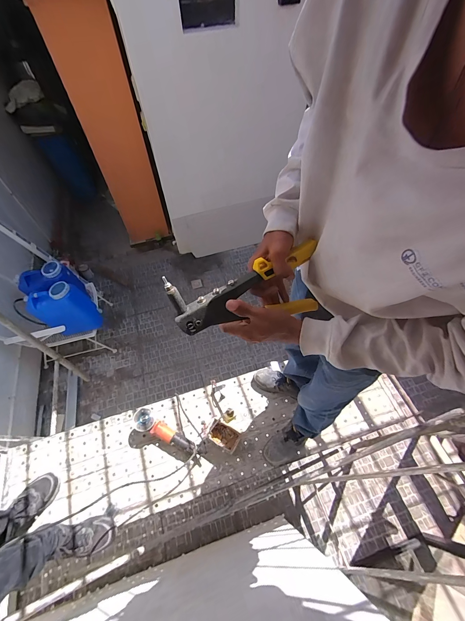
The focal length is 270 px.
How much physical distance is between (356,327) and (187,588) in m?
1.217

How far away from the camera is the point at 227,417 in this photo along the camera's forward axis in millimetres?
1192

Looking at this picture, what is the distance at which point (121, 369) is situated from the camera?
7.178ft

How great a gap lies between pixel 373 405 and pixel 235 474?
68.7 cm

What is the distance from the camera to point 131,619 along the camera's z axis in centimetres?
90.6

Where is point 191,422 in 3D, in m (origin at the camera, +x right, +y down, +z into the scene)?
(-0.178, 0.493, 1.198)

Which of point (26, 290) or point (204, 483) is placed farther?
point (26, 290)

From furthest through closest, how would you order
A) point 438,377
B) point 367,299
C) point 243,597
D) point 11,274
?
point 11,274 > point 243,597 > point 438,377 > point 367,299

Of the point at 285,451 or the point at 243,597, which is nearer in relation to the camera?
the point at 243,597

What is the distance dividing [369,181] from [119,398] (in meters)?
2.212

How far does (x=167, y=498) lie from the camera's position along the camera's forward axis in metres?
1.053

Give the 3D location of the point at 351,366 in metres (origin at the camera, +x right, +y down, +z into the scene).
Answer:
(0.184, 0.087, 0.422)

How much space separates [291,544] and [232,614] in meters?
0.468

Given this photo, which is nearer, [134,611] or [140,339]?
[134,611]

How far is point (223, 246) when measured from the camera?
9.306ft

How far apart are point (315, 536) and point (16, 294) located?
8.257ft

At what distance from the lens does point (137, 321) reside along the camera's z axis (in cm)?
244.0

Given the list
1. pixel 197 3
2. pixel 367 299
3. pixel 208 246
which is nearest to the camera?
pixel 367 299

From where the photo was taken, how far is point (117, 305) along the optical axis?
2503 mm

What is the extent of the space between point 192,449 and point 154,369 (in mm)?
1178

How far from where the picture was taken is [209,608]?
778 mm

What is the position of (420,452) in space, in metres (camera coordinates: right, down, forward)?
(1.285, 0.969, 1.866)

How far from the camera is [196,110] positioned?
1863 mm
